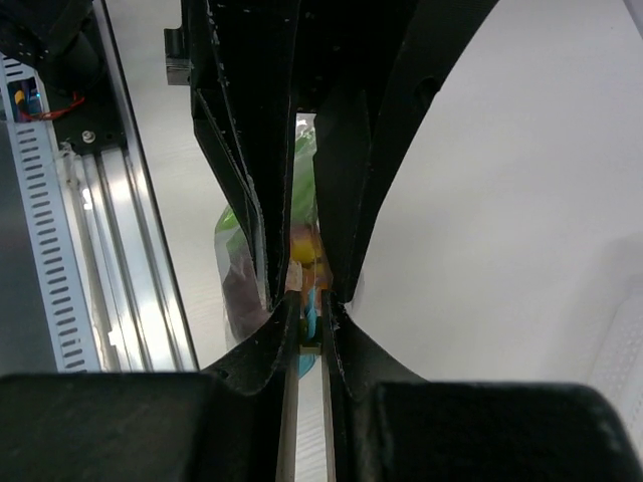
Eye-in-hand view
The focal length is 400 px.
> How far back from the lens is the spot at pixel (151, 365)? Tell me briefly.
Approximately 40.3 centimeters.
> between the spot at pixel (95, 267) and the spot at pixel (323, 165) which is further from camera
Tell me briefly.
The spot at pixel (95, 267) is more distant.
> The spot at pixel (224, 150) nearer to the lens than the spot at pixel (197, 222)? Answer yes or no.
Yes
> Say how much deeper the spot at pixel (454, 159) sits than the spot at pixel (346, 298). Tell me briefly.
About 34.4 centimeters.
